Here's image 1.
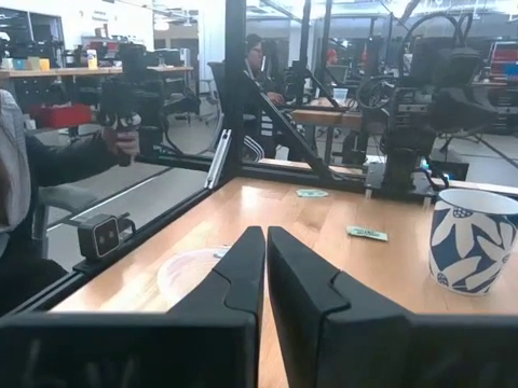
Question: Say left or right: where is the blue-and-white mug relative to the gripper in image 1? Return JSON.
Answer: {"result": "right"}

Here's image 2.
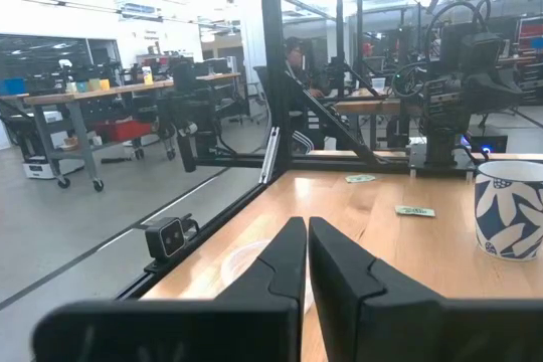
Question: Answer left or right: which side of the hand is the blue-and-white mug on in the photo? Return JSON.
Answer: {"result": "right"}

